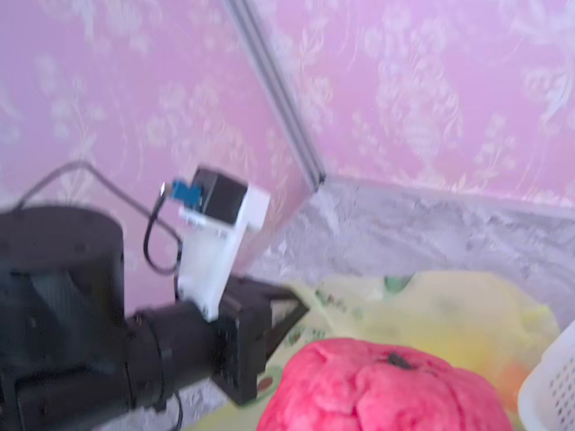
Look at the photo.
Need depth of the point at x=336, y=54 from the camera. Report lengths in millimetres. 721 millimetres.
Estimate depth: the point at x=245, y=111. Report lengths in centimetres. 84.6 centimetres.
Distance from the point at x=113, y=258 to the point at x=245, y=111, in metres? 0.665 metres.
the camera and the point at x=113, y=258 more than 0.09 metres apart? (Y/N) Y.
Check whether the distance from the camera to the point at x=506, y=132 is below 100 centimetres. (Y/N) Y.
